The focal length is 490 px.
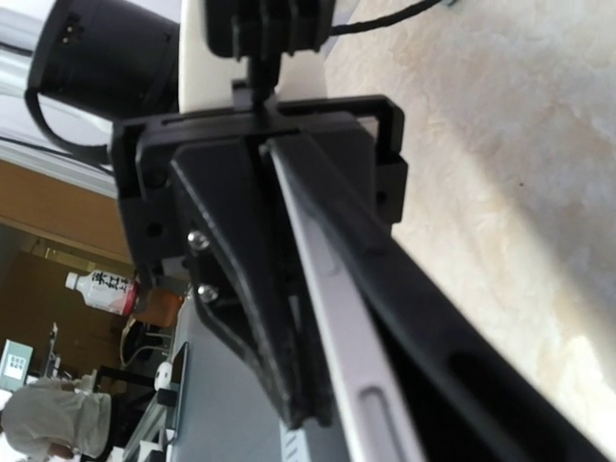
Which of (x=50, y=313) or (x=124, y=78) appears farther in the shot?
(x=50, y=313)

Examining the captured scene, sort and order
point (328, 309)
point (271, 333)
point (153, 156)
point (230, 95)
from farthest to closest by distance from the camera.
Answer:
point (230, 95)
point (153, 156)
point (271, 333)
point (328, 309)

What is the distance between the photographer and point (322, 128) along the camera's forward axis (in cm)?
14.0

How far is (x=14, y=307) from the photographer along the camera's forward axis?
4443 mm

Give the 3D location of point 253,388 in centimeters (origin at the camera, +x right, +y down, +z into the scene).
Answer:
(-4.9, 15.5, 47.1)

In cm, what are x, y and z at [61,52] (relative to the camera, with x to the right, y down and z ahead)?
(-10.3, -7.6, 19.0)

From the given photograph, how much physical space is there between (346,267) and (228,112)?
0.097 m

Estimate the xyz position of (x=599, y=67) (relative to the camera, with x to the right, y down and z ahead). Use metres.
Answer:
(0.143, -0.079, 0.209)

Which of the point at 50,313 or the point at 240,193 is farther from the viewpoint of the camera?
the point at 50,313

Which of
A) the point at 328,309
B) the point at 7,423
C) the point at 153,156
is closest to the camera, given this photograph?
the point at 328,309

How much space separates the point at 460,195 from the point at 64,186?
1.482 metres

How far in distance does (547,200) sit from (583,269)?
0.043 m

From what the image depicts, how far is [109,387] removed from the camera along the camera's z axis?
140.46 inches

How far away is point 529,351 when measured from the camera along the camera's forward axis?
0.201m

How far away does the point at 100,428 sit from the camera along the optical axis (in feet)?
8.092

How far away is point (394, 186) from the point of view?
175 mm

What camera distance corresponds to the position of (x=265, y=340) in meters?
0.108

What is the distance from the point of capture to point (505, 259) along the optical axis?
0.233 meters

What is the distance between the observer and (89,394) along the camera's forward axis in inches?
103.01

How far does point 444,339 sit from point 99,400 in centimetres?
290.9

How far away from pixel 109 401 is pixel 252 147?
2839 millimetres

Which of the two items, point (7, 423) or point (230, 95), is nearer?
point (230, 95)

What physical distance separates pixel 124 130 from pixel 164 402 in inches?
26.96
